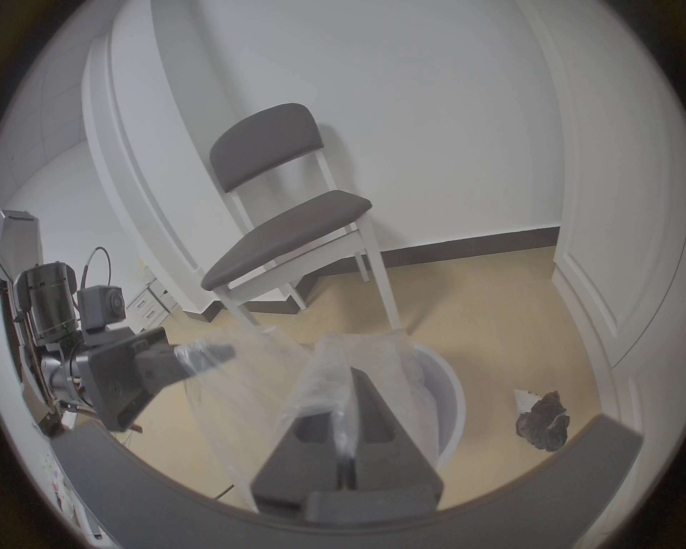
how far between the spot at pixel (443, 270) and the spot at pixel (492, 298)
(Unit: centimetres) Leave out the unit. 24.2
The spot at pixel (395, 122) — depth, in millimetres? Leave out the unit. 501
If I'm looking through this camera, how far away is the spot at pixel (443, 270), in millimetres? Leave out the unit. 720
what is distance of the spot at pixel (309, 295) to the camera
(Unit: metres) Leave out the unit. 0.950
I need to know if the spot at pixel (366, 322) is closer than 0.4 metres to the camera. no
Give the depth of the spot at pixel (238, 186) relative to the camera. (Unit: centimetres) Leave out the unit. 56.8
